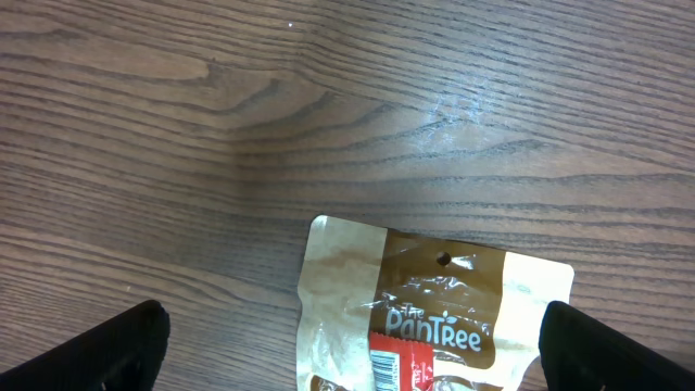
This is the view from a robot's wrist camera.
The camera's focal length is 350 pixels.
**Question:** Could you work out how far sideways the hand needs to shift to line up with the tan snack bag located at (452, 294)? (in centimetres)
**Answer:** From here, 5.8 cm to the right.

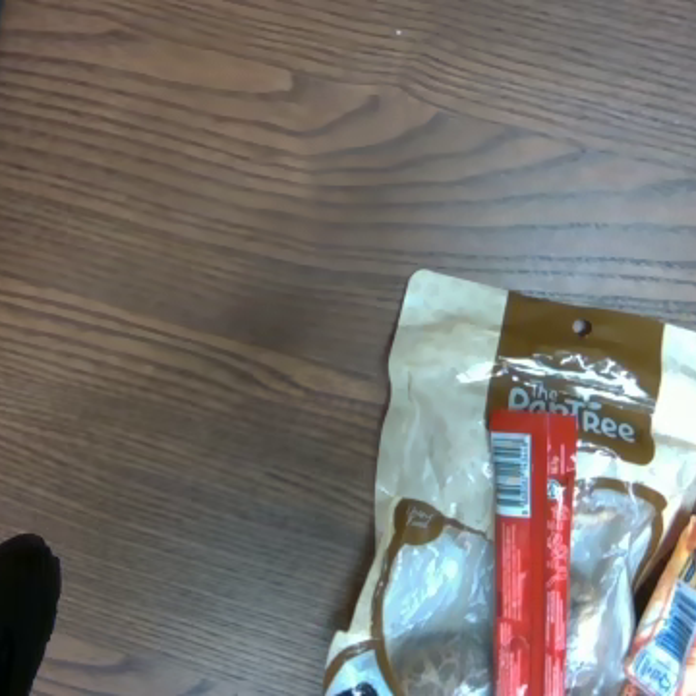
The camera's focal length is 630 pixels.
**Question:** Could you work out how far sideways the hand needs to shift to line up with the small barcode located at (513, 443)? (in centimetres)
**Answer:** From here, 5.4 cm to the right.

